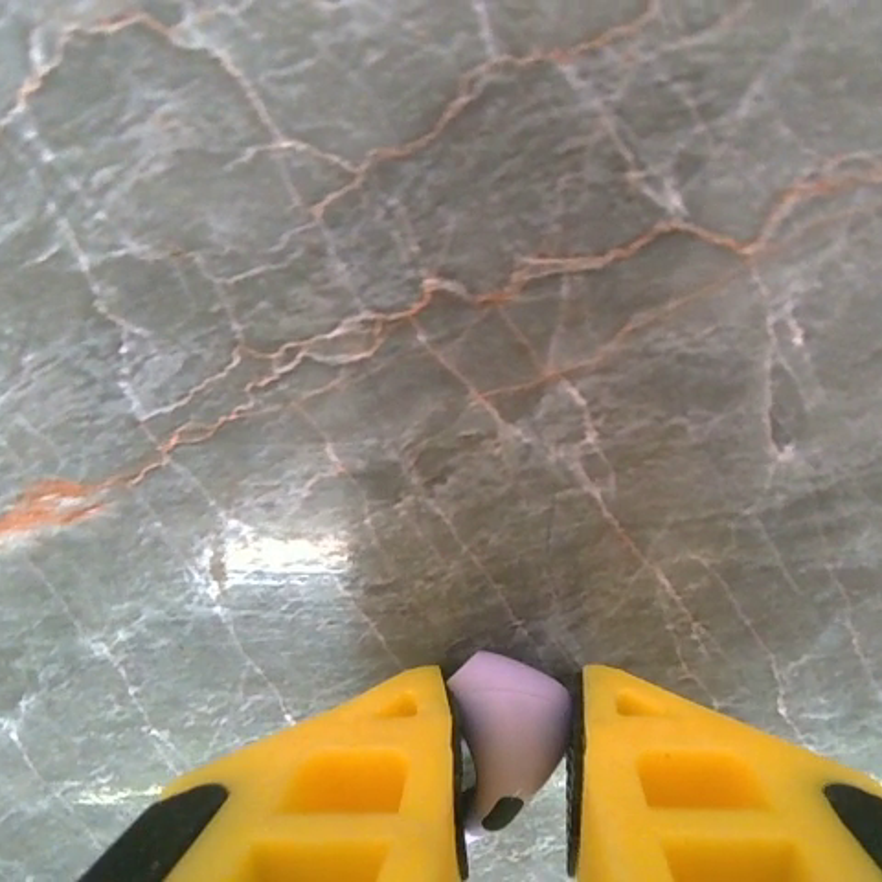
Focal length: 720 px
How far is the lilac earbud seen at 517,712 displaced sideways from the gripper fingers? I need it in centimetres.

The side offset from the fingertips to the lilac earbud seen at 517,712 works out to 0.1 centimeters left.

